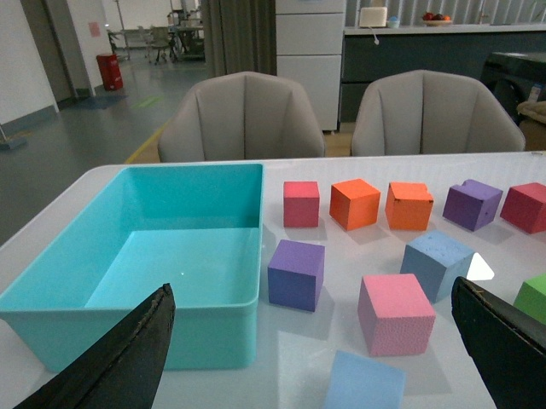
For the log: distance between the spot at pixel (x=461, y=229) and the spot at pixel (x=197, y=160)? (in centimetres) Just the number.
72.3
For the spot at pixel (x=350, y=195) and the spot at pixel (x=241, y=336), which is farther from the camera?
spot at pixel (x=350, y=195)
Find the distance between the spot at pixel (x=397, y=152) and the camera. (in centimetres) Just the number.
103.0
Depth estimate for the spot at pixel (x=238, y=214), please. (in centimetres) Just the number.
60.5
